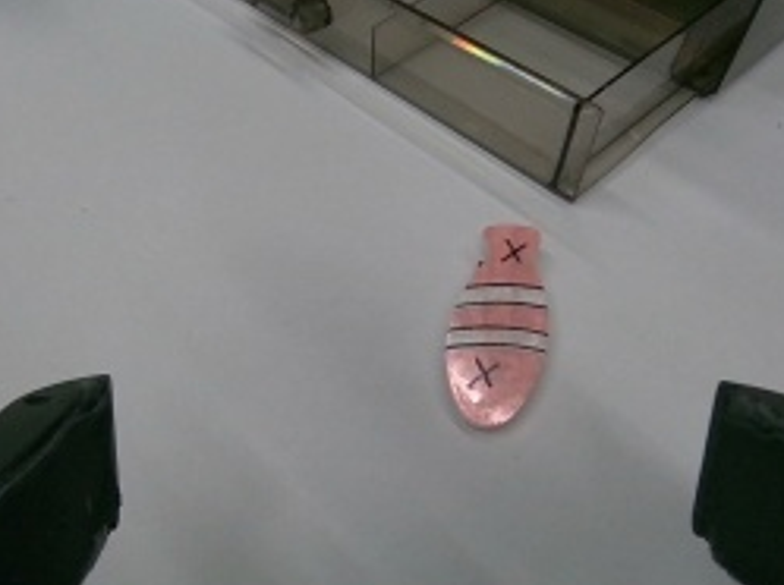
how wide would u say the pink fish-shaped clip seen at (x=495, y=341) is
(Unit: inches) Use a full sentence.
In reality, the pink fish-shaped clip seen at (x=495, y=341) is 0.9 inches wide.

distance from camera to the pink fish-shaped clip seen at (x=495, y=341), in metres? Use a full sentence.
From where the picture was taken, the pink fish-shaped clip seen at (x=495, y=341) is about 0.159 metres away.

